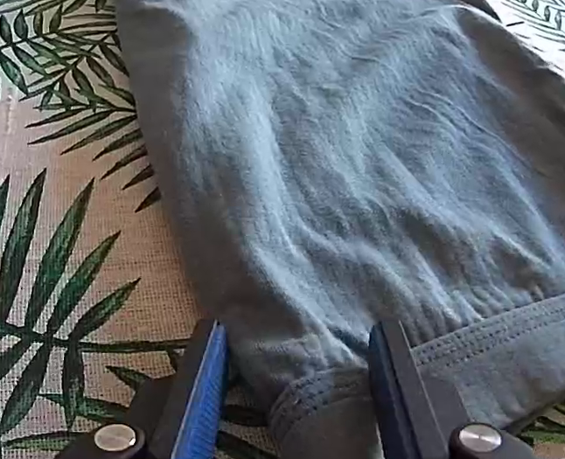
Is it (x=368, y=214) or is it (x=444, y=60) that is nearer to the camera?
(x=368, y=214)

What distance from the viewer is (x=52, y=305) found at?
0.136 metres

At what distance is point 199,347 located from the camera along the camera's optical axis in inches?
4.24

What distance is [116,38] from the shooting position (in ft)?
0.744

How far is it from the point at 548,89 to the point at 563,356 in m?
0.134

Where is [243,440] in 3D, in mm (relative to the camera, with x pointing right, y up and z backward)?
(-9, -50, -121)

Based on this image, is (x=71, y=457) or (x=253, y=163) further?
(x=253, y=163)

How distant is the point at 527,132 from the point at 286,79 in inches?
3.98

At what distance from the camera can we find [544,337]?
13.9 centimetres

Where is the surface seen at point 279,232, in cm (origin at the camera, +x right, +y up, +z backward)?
(-0.1, -0.1, -14.6)

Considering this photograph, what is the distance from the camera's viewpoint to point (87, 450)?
7.4cm

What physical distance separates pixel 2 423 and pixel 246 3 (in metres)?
0.200

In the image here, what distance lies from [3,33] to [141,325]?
169 mm

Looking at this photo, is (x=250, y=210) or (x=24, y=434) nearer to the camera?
(x=24, y=434)

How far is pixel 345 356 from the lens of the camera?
0.395 ft

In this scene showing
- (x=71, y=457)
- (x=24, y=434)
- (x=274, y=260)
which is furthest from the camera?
(x=274, y=260)

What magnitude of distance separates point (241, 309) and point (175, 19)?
4.90 inches

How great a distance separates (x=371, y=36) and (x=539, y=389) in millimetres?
173

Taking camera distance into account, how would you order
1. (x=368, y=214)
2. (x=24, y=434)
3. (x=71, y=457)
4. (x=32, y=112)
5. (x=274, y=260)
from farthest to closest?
(x=32, y=112) → (x=368, y=214) → (x=274, y=260) → (x=24, y=434) → (x=71, y=457)

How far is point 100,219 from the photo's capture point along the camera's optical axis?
0.518ft

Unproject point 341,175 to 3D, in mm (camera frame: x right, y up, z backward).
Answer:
(19, 17, -169)

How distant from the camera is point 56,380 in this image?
0.122 m

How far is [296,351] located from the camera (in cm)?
12.0
